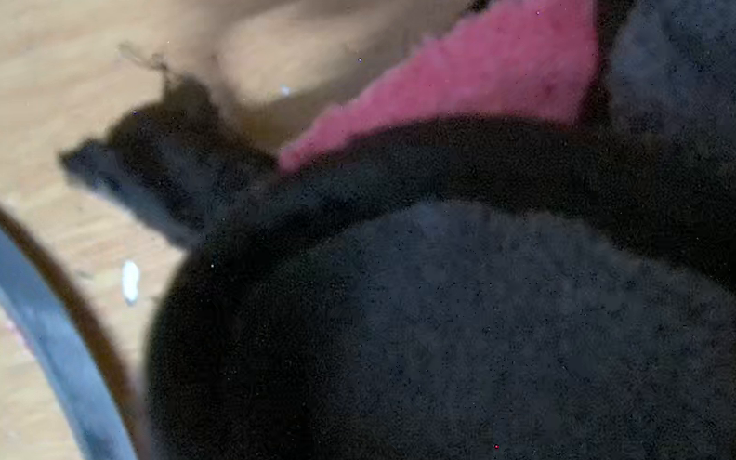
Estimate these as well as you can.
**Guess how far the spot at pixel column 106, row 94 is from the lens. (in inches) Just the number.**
5.8

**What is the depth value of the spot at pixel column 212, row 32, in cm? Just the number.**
13.5

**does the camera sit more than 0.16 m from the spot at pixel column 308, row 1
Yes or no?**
no

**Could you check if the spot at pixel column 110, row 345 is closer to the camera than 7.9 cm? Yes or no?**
no

